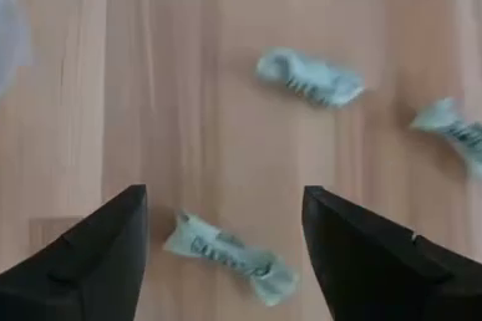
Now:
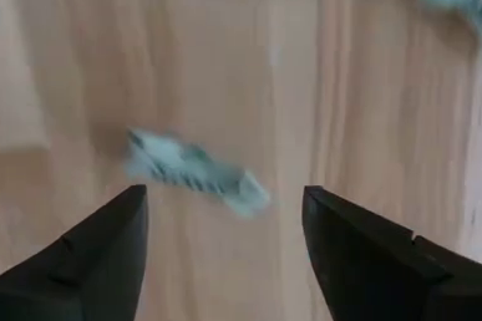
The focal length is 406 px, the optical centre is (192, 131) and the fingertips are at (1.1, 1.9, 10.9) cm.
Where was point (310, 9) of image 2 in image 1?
[329, 132]
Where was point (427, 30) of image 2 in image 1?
[424, 158]
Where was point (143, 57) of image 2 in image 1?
[195, 153]
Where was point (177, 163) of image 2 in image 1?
[215, 241]
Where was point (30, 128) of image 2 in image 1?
[91, 200]
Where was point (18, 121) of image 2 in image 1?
[82, 193]
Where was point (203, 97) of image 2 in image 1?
[242, 189]
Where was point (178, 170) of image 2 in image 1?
[215, 246]
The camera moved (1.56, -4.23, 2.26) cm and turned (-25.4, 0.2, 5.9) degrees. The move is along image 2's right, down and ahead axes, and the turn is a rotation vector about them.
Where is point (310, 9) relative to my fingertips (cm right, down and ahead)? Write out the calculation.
Same point in image 1: (329, 132)
Lens distortion: small
Without the rotation = (329, 132) rotated by (25.4, -0.2, -5.9) degrees = (332, -77)
Disparity in y = -77 - 9 = -86 px
Pixels from centre = -77 - 131 = -208 px
Depth = (focal length * move down - pixels from centre * move ahead) / disparity = (406 * (-4.23) - (-208) * 2.26) / (-86) = (-1717.38 - (-470.08)) / (-86) = -1247.3 / (-86) = 14.5 cm
Right of the camera = (x - centre x) * depth / focal length = (310 - 192) * 14.5 / 406 = 4.2 cm
Down from the camera = (y - centre y) * depth / focal length = (9 - 131) * 14.5 / 406 = -4.4 cm
From the fingertips = (right, down, depth) - fingertips = (4.2, -4.4, 14.5) - (1.1, 1.9, 10.9) = (3.1, -6.3, 3.6) cm
Would closing now pinch that exact spot? no
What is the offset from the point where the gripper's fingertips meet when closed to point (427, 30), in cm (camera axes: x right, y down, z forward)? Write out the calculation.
Same point in image 1: (424, 158)
Lens distortion: small
Without the rotation = (424, 158) rotated by (25.4, -0.2, -5.9) degrees = (434, -57)
Disparity in y = -57 - 30 = -87 px
Pixels from centre = -57 - 131 = -188 px
Depth = (focal length * move down - pixels from centre * move ahead) / disparity = (406 * (-4.23) - (-188) * 2.26) / (-87) = (-1717.38 - (-424.88)) / (-87) = -1292.5 / (-87) = 14.9 cm
Right of the camera = (x - centre x) * depth / focal length = (427 - 192) * 14.9 / 406 = 8.6 cm
Down from the camera = (y - centre y) * depth / focal length = (30 - 131) * 14.9 / 406 = -3.7 cm
From the fingertips = (right, down, depth) - fingertips = (8.6, -3.7, 14.9) - (1.1, 1.9, 10.9) = (7.5, -5.6, 4.0) cm
Would closing now pinch that exact spot? no
